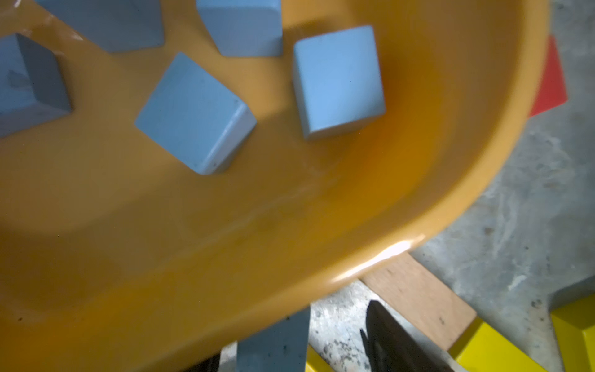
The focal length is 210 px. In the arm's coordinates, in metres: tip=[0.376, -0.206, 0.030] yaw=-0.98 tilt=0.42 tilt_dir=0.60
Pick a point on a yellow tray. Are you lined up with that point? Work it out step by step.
Yellow tray: pixel (153, 260)
Going straight down, the gripper lands at: (294, 307)
Error right in the picture ≈ -0.074 m
Error up in the picture ≈ 0.016 m
Picture right, in the arm's axes = (cos(yaw), sin(yaw)) = (cos(-0.98), sin(-0.98)) = (0.557, -0.830)
Picture up, in the arm's axes = (-sin(yaw), cos(yaw)) = (0.830, 0.557)
Move = error right × picture right + error up × picture up = -0.074 × (0.557, -0.830) + 0.016 × (0.830, 0.557) = (-0.028, 0.070) m
Target = tip + move = (0.376, -0.206) + (-0.028, 0.070) = (0.348, -0.136) m
Distance to move = √((-0.028)² + 0.070²) = 0.075 m
Lined up (within 0.02 m)? 0.075 ≥ 0.02, so no
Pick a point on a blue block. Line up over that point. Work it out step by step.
Blue block: pixel (242, 24)
Going straight down, the gripper lands at: (294, 307)
Error right in the picture ≈ -0.018 m
Error up in the picture ≈ 0.111 m
Picture right, in the arm's axes = (cos(yaw), sin(yaw)) = (cos(-0.98), sin(-0.98)) = (0.557, -0.830)
Picture up, in the arm's axes = (-sin(yaw), cos(yaw)) = (0.830, 0.557)
Move = error right × picture right + error up × picture up = -0.018 × (0.557, -0.830) + 0.111 × (0.830, 0.557) = (0.082, 0.077) m
Target = tip + move = (0.376, -0.206) + (0.082, 0.077) = (0.458, -0.129) m
Distance to move = √(0.082² + 0.077²) = 0.112 m
Lined up already (within 0.02 m)? 0.112 ≥ 0.02, so no
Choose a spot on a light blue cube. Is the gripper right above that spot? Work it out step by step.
Light blue cube: pixel (195, 118)
Going straight down, the gripper lands at: (294, 307)
Error right in the picture ≈ -0.036 m
Error up in the picture ≈ 0.076 m
Picture right, in the arm's axes = (cos(yaw), sin(yaw)) = (cos(-0.98), sin(-0.98)) = (0.557, -0.830)
Picture up, in the arm's axes = (-sin(yaw), cos(yaw)) = (0.830, 0.557)
Move = error right × picture right + error up × picture up = -0.036 × (0.557, -0.830) + 0.076 × (0.830, 0.557) = (0.043, 0.072) m
Target = tip + move = (0.376, -0.206) + (0.043, 0.072) = (0.419, -0.134) m
Distance to move = √(0.043² + 0.072²) = 0.084 m
Lined up (within 0.02 m)? 0.084 ≥ 0.02, so no
